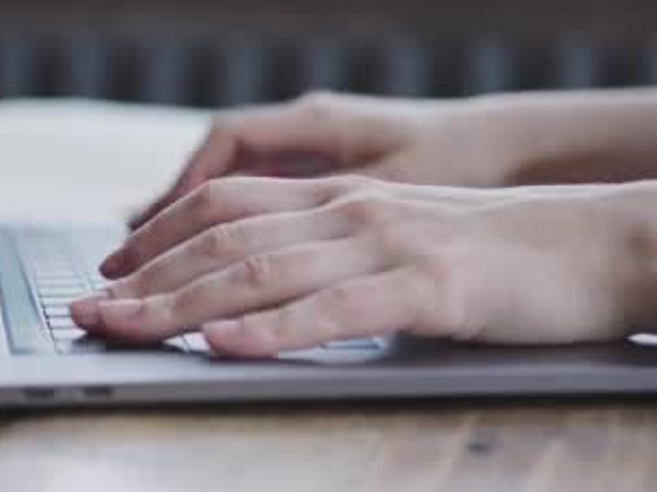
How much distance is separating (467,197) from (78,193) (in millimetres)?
541

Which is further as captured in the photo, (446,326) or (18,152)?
(18,152)

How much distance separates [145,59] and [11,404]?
179 cm

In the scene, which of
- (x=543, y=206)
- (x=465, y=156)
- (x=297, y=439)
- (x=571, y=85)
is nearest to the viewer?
(x=297, y=439)

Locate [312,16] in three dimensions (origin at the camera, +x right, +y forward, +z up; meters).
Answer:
(-0.02, 2.29, 0.35)

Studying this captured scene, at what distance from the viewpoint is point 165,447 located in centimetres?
47

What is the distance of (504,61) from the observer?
2216 mm

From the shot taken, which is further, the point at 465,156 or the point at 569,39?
the point at 569,39

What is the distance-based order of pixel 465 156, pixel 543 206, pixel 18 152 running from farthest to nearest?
pixel 18 152 > pixel 465 156 > pixel 543 206

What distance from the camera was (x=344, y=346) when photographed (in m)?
0.56

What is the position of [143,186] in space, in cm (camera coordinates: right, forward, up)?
(-14, 112, 4)

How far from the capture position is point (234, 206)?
2.04 feet

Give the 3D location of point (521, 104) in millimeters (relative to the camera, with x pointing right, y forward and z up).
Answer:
(117, 931, 86)

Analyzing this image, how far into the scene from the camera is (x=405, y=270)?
548mm

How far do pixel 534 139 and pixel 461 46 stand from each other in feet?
4.45

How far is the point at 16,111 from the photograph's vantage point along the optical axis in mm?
1445

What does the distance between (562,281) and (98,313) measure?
0.17 metres

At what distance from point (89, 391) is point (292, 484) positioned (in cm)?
9

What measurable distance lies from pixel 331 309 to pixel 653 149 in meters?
0.46

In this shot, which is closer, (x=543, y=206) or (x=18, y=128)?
(x=543, y=206)

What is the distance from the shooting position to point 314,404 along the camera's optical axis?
524 mm

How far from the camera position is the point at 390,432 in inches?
19.7

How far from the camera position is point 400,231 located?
0.57 m
